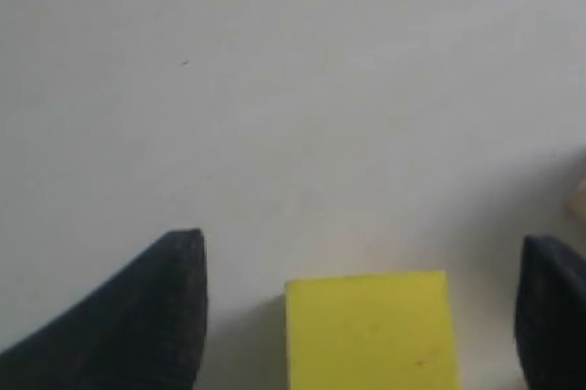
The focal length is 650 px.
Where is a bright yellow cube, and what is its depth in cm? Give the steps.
Pixel: (373, 354)
Endpoints: (290, 370), (456, 358)
Span in pixels = sqrt((456 - 290)^2 + (370 - 358)^2) = 166 px
True span: about 5.9 cm
Depth = focal length * true span / span in pixels = 650 * 5.9 / 166 = 23.1 cm
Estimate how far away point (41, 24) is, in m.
0.327
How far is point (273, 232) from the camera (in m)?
0.302
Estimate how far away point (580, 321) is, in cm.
9.2
